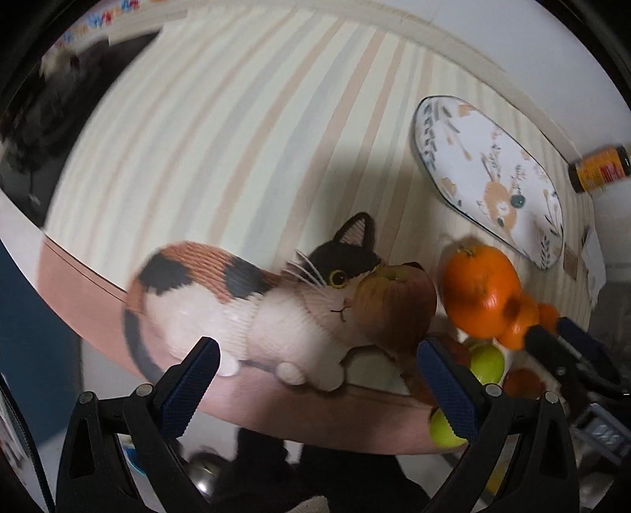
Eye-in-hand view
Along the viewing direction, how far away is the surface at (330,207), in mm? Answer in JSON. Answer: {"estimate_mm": 199}
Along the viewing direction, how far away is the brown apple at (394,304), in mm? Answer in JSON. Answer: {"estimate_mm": 150}
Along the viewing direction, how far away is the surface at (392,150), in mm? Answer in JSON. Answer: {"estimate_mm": 209}
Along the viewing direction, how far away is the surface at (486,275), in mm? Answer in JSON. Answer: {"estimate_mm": 149}
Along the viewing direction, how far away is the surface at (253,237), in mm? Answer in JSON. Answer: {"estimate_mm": 193}
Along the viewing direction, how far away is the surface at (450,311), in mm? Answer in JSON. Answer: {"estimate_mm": 177}
